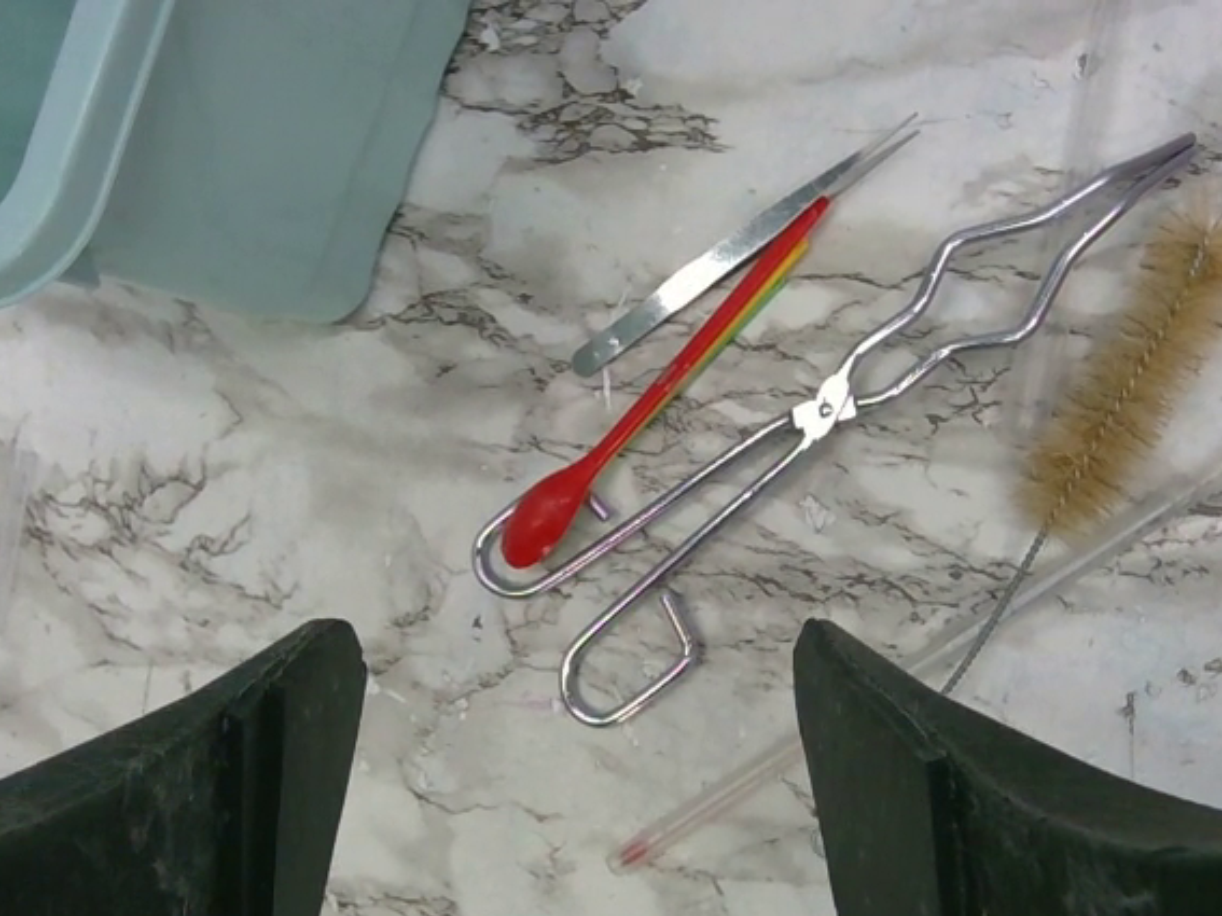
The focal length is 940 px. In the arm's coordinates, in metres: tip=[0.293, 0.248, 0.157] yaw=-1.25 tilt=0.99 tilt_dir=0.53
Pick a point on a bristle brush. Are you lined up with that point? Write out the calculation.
Bristle brush: at (1201, 259)
Going straight down, the gripper lands at: (732, 620)
Error right in the picture ≈ 0.130 m
Error up in the picture ≈ 0.096 m
Picture right, in the arm's axes = (cos(yaw), sin(yaw)) = (cos(-1.25), sin(-1.25)) = (0.315, -0.949)
Picture up, in the arm's axes = (-sin(yaw), cos(yaw)) = (0.949, 0.315)
Move = error right × picture right + error up × picture up = 0.130 × (0.315, -0.949) + 0.096 × (0.949, 0.315) = (0.132, -0.093) m
Target = tip + move = (0.293, 0.248) + (0.132, -0.093) = (0.425, 0.155) m
Length of the move = √(0.132² + (-0.093)²) = 0.161 m
Lined up (within 0.02 m)? 0.161 ≥ 0.02, so no
